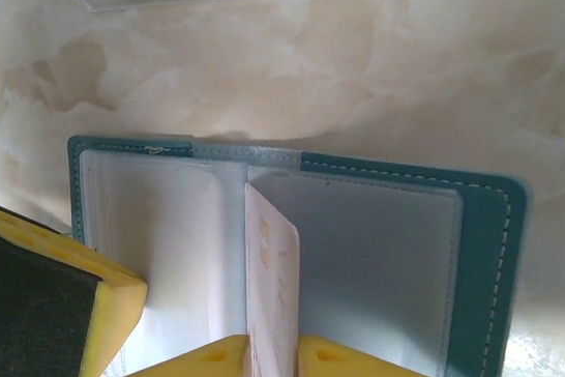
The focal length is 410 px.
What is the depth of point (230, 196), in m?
0.13
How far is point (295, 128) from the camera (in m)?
0.12
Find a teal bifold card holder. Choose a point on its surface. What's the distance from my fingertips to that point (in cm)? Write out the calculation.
Where the fingertips would meet: pixel (272, 354), depth ~ 9.3 cm
Teal bifold card holder: pixel (388, 260), depth ~ 11.8 cm
Ahead = object depth - fingertip depth = 11.8 - 9.3 = 2.5 cm
Right of the fingertips ~ 3.4 cm
Down from the fingertips ~ -1.8 cm
Total distance = sqrt(ahead**2 + right**2 + down**2) = sqrt(2.5**2 + 3.4**2 + (-1.8)**2) = 4.6 cm
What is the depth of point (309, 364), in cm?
7.5
